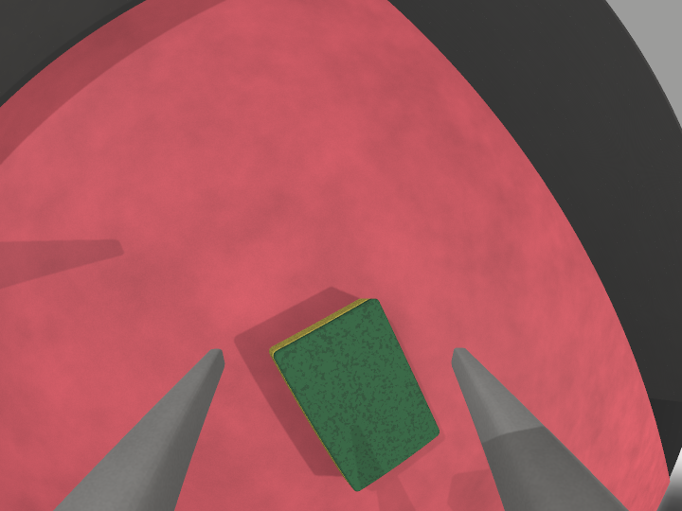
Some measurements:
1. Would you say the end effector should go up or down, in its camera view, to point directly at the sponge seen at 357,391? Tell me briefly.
Looks like down.
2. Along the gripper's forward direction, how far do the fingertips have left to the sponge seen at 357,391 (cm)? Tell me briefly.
Approx. 7.5 centimetres.
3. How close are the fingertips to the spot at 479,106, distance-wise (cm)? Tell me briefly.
29.5 centimetres in a straight line.
